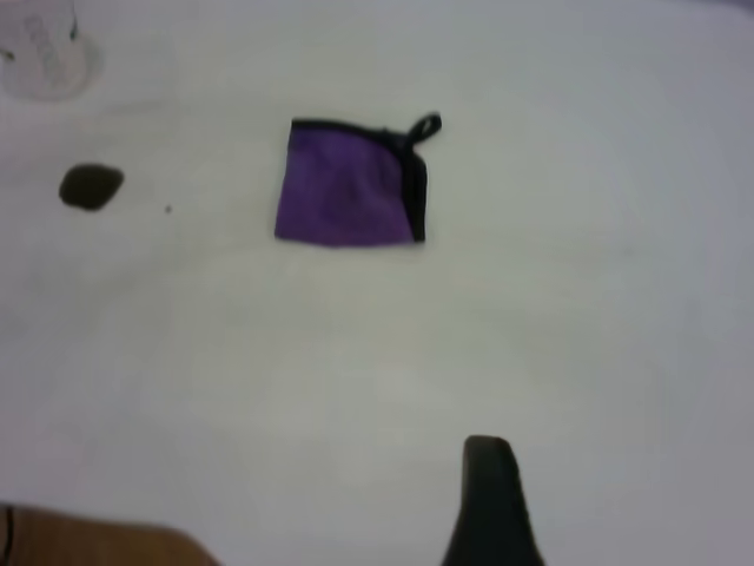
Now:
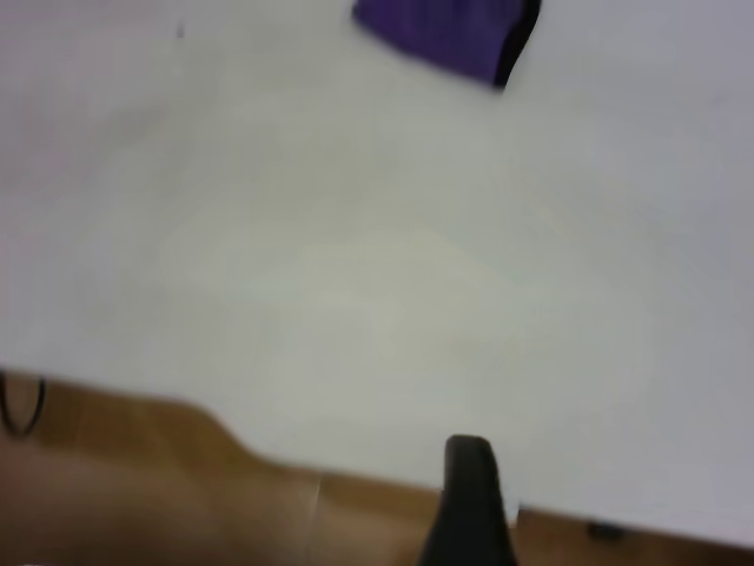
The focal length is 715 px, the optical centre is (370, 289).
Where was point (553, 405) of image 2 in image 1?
hidden
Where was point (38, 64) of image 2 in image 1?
[42, 225]
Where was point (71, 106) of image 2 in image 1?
[71, 261]
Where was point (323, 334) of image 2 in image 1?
[298, 460]
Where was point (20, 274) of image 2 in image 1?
[16, 412]
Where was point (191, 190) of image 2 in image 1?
[178, 331]
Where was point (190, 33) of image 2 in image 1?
[180, 197]
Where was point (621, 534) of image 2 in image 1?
out of view
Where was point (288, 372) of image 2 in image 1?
[265, 498]
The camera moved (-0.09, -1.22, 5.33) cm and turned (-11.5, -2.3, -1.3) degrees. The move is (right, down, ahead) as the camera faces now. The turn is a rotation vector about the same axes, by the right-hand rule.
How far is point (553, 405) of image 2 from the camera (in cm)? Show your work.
Same point in image 1: hidden, so can't triangulate
Depth ≈ 44.3 cm
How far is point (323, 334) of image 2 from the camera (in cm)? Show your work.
Same point in image 1: (298, 460)
Lens distortion: small
Without the rotation = (298, 460) rotated by (11.5, 2.3, 1.3) degrees = (326, 312)
Shift in y = 312 - 334 = -22 px
Pixels from centre = 312 - 289 = 23 px
Depth = (focal length · move down - pixels from centre · move ahead) / shift = (715 · (-1.22) - 23 · 5.33) / (-22) = (-872.3 - 122.59) / (-22) = -994.89 / (-22) = 45.2 cm
